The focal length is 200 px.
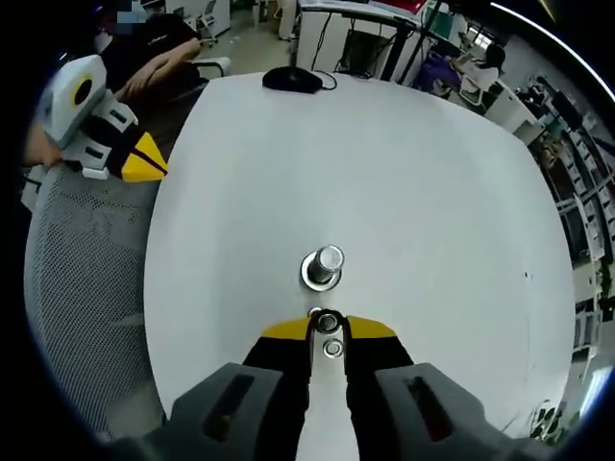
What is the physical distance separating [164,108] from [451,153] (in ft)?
2.927

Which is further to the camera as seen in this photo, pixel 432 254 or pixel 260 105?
pixel 260 105

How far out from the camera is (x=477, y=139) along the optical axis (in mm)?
354

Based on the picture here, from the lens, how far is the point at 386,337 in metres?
0.080

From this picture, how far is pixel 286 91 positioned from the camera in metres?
0.305

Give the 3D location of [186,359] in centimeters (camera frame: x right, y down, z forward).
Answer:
(-13.3, 13.2, 13.7)

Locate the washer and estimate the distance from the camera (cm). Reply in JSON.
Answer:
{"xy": [328, 322], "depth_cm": 12.4}

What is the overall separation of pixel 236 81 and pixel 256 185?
0.291 meters

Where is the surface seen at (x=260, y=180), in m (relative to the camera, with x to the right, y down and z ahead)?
(-0.068, -0.055, 0.224)

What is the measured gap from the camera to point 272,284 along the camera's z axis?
182 mm

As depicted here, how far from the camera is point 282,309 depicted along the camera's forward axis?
0.175m

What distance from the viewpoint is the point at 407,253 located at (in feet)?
0.698

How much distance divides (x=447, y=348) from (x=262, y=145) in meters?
0.345

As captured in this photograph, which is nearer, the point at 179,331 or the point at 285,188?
the point at 179,331

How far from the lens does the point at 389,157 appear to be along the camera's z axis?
0.875 feet

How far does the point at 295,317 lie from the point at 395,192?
0.613ft

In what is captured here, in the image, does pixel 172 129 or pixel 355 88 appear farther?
pixel 172 129

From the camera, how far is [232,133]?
0.819 ft
